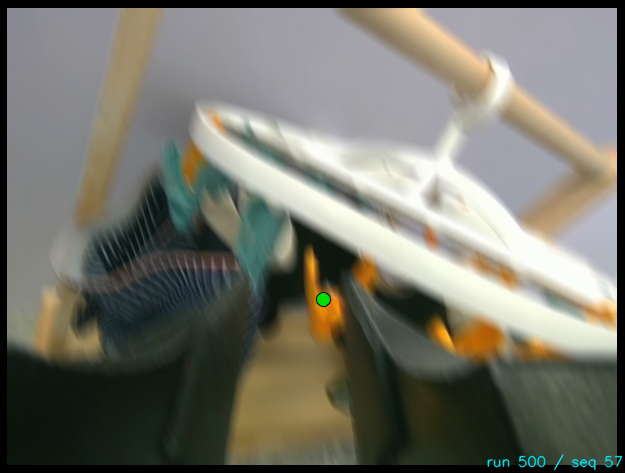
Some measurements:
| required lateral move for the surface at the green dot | right |
